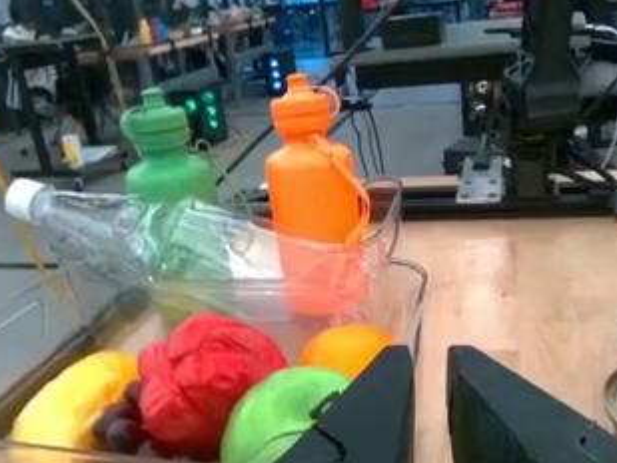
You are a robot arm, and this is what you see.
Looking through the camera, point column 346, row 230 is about 53.1 cm away.
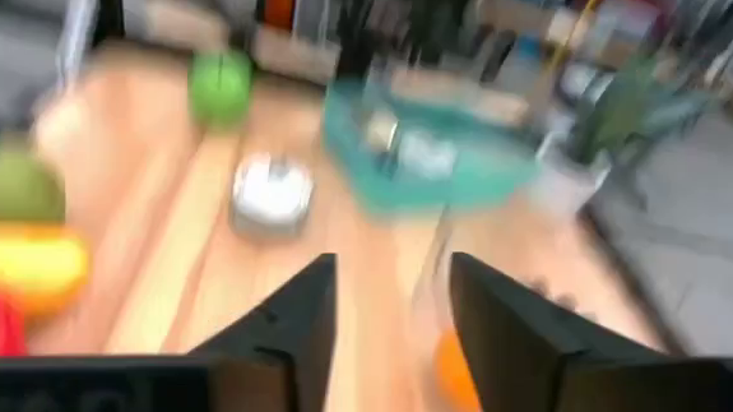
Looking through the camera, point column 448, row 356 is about 32.0 cm away.
